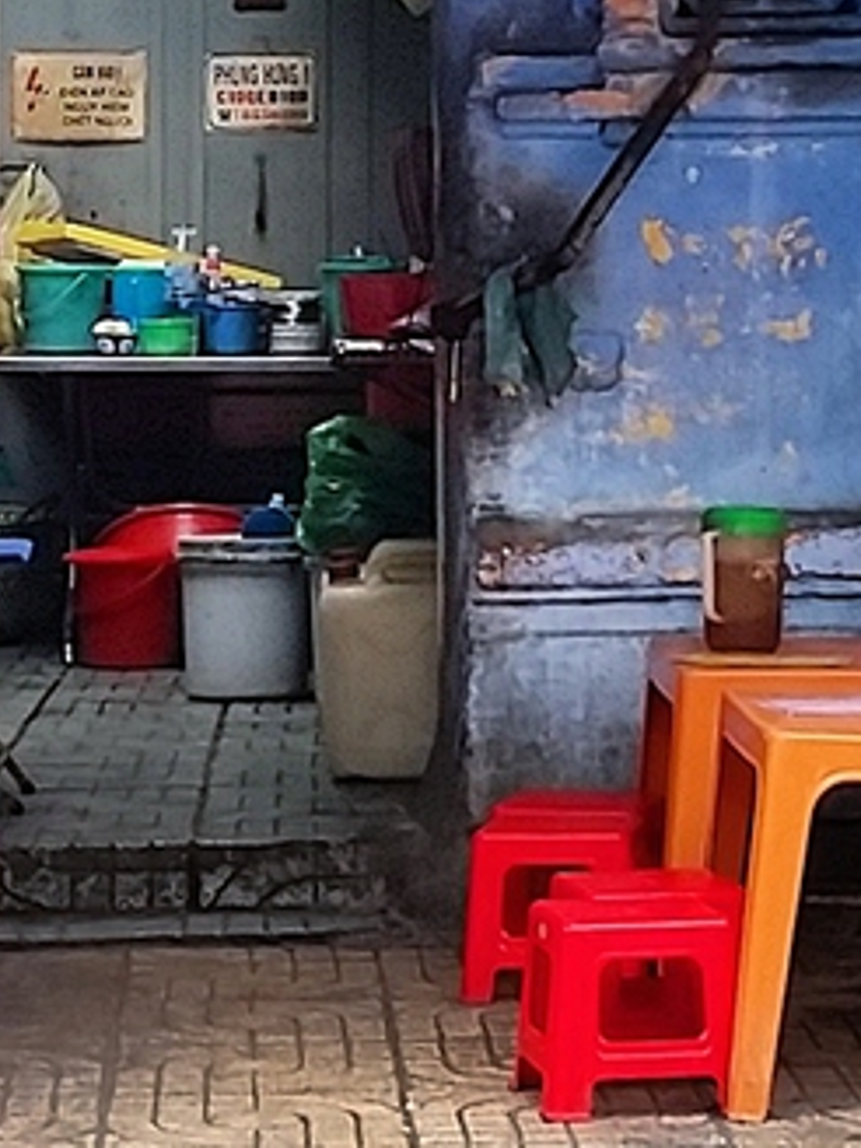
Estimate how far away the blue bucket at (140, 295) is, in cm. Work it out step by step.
Edges: (135, 263), (135, 327)
Real size ≈ 23.6 cm
Size in pixels = 327 - 263 = 64 px
Focal length ≈ 3030 px
Depth = focal length * real size / size in pixels = 3030 * 23.6 / 64 = 1117.3 cm
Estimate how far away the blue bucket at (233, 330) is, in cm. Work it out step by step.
Edges: (201, 326), (266, 326)
Real size ≈ 23.7 cm
Size in pixels = 266 - 201 = 65 px
Depth = focal length * real size / size in pixels = 3030 * 23.7 / 65 = 1104.8 cm
